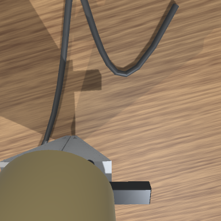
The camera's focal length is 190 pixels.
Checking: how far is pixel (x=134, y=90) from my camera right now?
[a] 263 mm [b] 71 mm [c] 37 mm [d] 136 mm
[d]
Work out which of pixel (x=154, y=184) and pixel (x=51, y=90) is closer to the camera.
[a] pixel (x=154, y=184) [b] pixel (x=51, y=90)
[b]
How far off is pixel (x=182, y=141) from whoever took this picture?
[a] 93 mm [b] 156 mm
[b]
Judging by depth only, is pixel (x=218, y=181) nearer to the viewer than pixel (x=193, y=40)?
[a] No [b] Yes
[a]
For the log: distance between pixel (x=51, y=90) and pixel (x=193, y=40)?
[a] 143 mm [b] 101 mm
[b]
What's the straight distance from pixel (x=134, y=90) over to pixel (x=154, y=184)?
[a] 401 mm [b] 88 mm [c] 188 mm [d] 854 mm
[b]
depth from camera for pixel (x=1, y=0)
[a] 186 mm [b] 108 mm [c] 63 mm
[b]
